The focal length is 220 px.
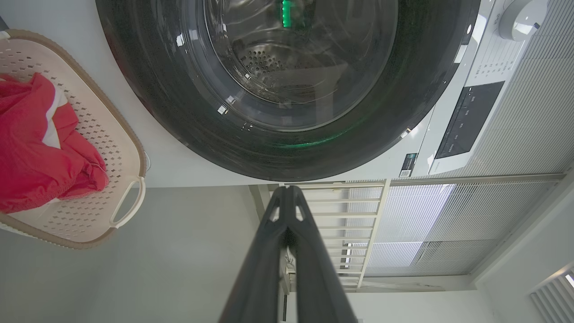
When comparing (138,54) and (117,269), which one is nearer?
(138,54)

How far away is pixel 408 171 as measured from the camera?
462mm

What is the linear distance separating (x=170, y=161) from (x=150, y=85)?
7.13 inches

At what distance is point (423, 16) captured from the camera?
0.851 feet

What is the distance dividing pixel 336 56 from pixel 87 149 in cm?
45.2

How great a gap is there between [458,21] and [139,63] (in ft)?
1.358

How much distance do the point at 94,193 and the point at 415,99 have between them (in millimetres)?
580

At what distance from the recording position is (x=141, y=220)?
2.022ft

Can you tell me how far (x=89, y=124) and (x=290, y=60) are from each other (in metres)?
0.362

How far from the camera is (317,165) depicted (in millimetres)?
400

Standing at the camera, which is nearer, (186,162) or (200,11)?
(200,11)

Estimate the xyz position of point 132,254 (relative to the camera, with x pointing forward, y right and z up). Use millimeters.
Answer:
(584, -415, -263)

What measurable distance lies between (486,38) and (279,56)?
320 millimetres

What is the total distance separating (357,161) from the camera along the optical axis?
386 millimetres

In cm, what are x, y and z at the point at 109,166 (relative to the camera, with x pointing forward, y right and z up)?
(42.0, -34.5, -1.7)

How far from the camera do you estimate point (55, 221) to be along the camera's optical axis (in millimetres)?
355

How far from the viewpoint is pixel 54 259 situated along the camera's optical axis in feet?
1.260

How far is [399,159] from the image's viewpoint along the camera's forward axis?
43.6 centimetres

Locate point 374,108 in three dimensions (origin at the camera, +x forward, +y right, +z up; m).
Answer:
(0.342, 0.137, 0.077)

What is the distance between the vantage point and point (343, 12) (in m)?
0.297
